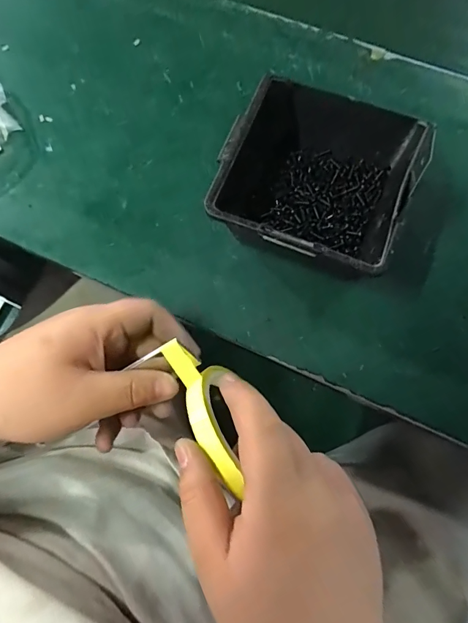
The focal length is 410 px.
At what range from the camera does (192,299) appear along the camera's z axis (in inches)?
12.13

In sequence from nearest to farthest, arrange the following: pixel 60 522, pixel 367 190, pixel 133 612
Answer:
pixel 133 612
pixel 60 522
pixel 367 190

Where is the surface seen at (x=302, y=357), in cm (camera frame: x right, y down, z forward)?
(4.8, 3.3, 29.2)

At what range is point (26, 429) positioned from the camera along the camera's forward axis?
8.92 inches

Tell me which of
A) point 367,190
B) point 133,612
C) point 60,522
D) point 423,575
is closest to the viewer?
point 133,612

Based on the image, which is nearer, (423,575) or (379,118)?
(379,118)

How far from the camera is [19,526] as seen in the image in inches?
10.53

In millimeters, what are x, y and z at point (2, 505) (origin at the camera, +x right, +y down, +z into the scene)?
(-159, 133, 284)

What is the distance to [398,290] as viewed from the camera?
305mm

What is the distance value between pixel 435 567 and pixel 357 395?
0.190 meters

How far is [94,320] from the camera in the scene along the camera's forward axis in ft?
0.775

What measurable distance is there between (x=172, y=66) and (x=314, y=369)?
288 mm

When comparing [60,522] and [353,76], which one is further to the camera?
[353,76]

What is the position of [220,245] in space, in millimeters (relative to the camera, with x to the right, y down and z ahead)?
(-10, -50, 315)

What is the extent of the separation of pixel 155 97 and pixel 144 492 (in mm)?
324

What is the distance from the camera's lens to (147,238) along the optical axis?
319 mm

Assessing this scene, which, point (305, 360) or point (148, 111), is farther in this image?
point (148, 111)

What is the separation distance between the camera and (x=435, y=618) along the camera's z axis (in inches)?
13.14

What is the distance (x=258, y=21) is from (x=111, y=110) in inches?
6.11

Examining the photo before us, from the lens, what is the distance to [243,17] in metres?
0.371

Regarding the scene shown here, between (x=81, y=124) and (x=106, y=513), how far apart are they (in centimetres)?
30.9

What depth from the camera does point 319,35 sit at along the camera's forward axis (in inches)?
14.16

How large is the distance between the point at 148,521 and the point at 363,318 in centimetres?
21.2
